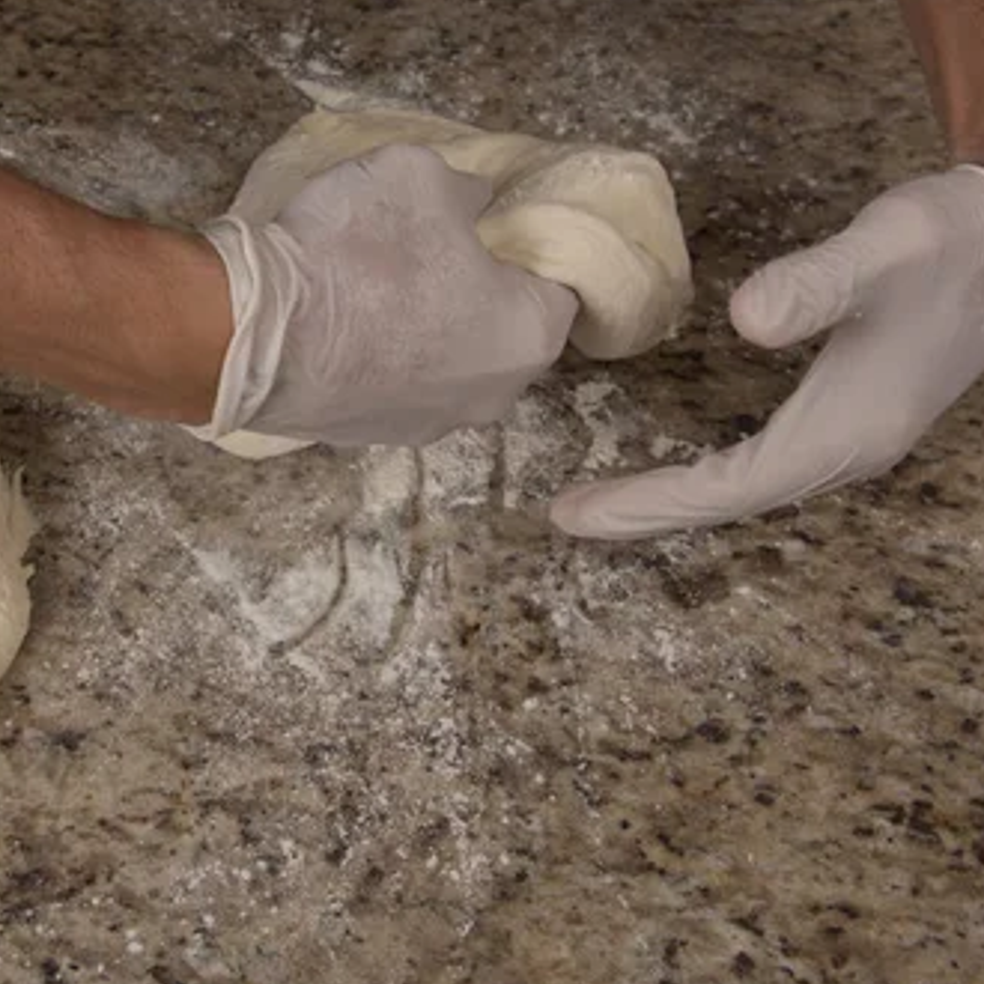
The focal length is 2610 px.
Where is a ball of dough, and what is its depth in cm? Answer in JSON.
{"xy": [520, 225], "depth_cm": 94.8}
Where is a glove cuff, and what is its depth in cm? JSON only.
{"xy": [248, 332], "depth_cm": 88.2}
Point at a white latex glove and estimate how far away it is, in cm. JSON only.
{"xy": [875, 353], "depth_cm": 92.3}
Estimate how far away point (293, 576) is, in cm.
95.4
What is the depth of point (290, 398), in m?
0.906
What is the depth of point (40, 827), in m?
0.883
